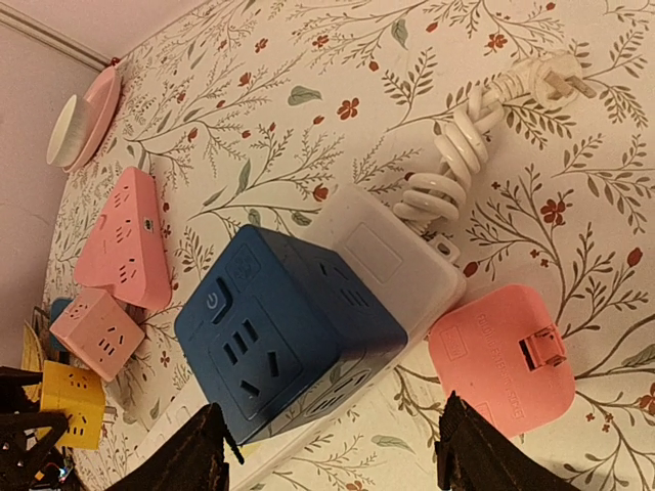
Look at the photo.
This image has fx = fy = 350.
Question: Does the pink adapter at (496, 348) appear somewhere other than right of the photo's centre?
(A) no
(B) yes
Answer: (A) no

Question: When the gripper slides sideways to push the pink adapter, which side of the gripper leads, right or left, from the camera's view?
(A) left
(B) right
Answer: (B) right

